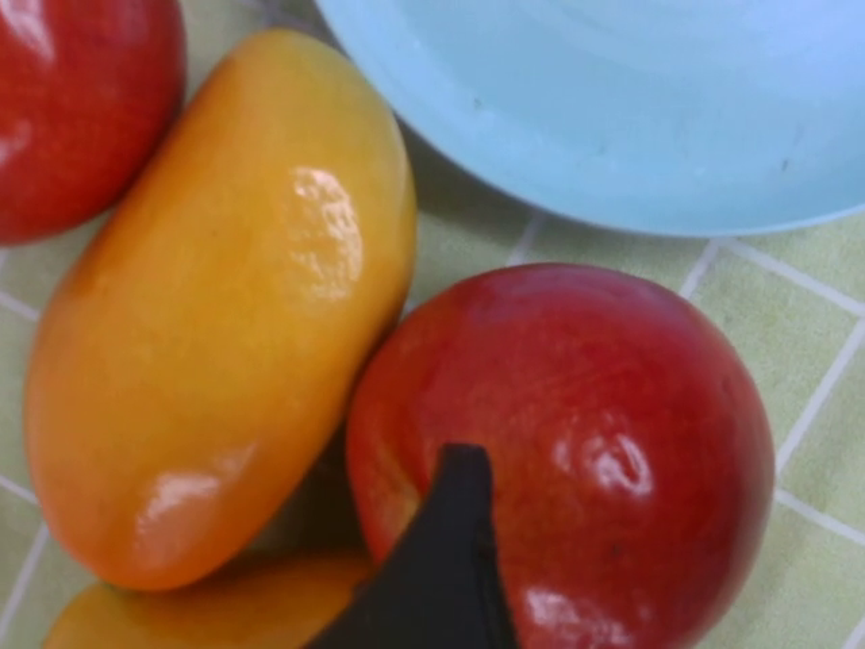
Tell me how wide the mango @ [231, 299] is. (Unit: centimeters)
6.1
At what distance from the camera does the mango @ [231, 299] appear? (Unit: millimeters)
155
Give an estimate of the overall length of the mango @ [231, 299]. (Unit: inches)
4.5
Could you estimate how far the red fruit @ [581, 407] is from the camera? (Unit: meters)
0.130
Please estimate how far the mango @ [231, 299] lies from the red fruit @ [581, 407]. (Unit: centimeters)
6.9
